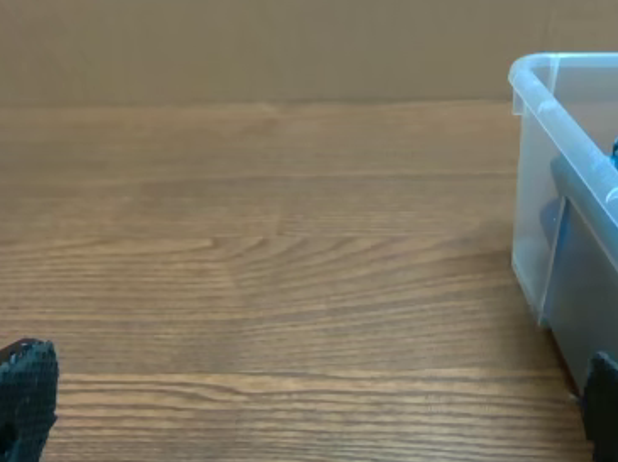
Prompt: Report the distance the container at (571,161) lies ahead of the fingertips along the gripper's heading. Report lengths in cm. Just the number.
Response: 15

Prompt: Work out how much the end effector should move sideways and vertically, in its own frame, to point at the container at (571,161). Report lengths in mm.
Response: right 111 and down 27

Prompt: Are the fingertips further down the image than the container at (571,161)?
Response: yes

